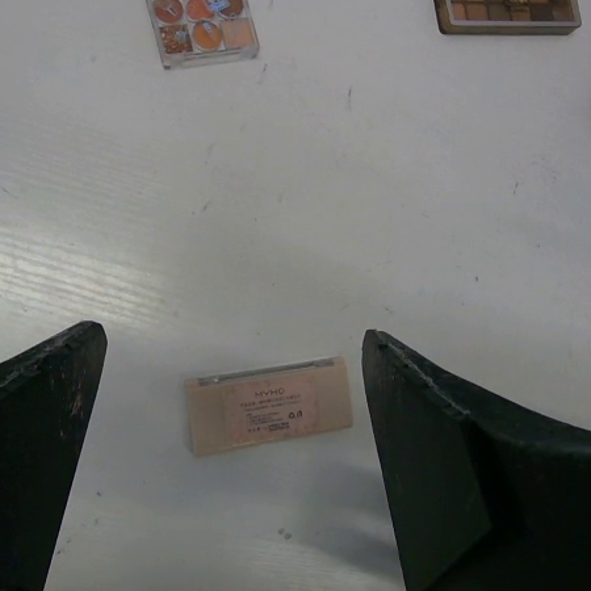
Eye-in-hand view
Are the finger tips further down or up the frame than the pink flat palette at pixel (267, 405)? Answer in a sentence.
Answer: In the frame, the finger tips appear further up.
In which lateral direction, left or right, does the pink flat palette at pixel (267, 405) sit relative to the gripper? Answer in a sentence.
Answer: The pink flat palette at pixel (267, 405) lies to the gripper's right.
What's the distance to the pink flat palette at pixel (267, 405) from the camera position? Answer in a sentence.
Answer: The estimated depth of the pink flat palette at pixel (267, 405) from the camera is 12.5 inches.
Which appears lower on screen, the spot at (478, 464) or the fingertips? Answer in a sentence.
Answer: In the image, the spot at (478, 464) appears lower than the fingertips.
